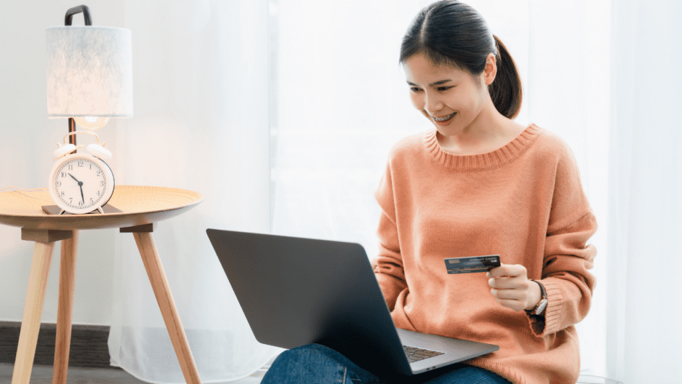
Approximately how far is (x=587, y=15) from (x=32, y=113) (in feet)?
5.35

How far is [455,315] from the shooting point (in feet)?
3.22

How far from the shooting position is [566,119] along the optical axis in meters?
1.53

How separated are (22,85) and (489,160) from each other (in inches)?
58.4

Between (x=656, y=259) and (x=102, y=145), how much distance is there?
55.3 inches

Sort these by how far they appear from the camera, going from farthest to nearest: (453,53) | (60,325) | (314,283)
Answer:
(60,325) → (453,53) → (314,283)

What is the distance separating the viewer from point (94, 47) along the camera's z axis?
47.2 inches

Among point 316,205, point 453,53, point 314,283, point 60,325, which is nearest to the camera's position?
point 314,283

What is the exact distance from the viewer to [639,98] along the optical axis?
146 cm

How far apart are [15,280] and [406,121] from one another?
1.32 m

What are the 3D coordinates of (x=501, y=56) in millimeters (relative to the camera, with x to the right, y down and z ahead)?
(289, -243, 1047)

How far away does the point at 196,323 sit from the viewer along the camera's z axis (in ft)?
5.44

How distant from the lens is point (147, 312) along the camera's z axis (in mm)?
1677

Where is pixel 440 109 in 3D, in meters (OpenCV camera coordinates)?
(0.17, -0.14, 0.98)

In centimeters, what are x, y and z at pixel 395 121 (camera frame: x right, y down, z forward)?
(15, -20, 164)

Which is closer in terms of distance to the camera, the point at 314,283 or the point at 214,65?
the point at 314,283

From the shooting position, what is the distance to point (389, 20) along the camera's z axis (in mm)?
1606

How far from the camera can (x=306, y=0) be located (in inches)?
64.5

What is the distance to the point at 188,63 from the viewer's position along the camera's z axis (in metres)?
1.60

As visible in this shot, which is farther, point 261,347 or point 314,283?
point 261,347

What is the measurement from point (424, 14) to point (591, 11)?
778mm

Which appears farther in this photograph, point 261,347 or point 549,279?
point 261,347

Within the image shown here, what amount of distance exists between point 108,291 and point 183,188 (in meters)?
0.48
